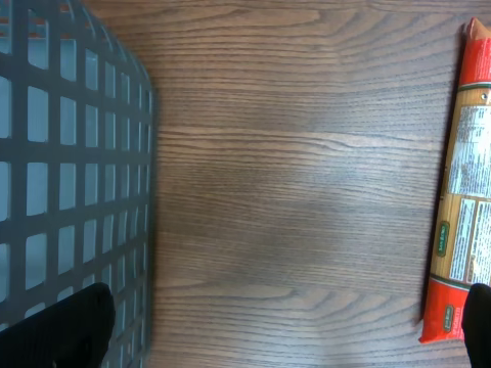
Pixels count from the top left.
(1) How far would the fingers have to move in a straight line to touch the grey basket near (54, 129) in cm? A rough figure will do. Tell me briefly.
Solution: approx 18 cm
